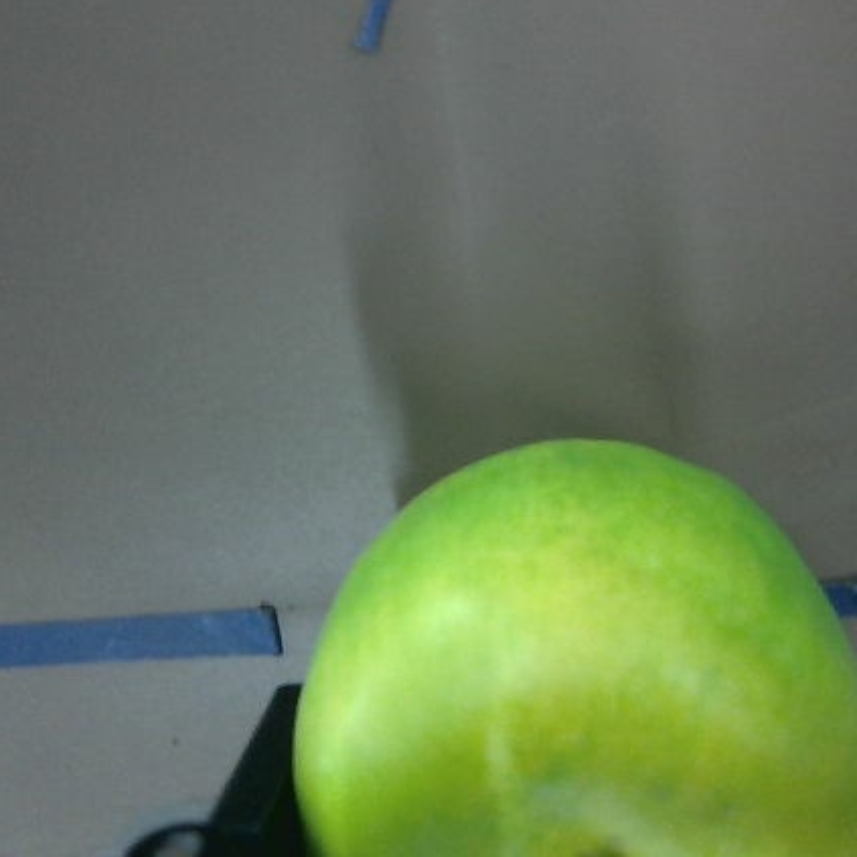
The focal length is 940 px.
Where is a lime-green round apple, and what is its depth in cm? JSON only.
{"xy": [584, 655], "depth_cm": 11.8}
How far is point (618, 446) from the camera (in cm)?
15.1
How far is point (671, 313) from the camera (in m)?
0.151
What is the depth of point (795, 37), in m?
0.136
